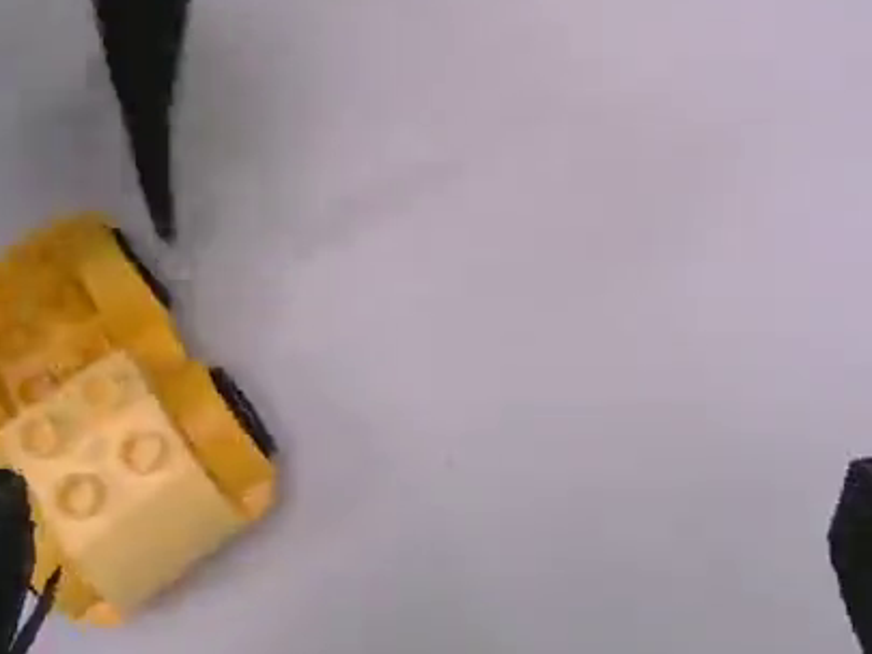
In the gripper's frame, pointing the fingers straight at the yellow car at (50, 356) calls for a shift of 97 mm to the left and 54 mm down.
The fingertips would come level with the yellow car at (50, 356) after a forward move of 103 mm.
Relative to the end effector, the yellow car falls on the left.
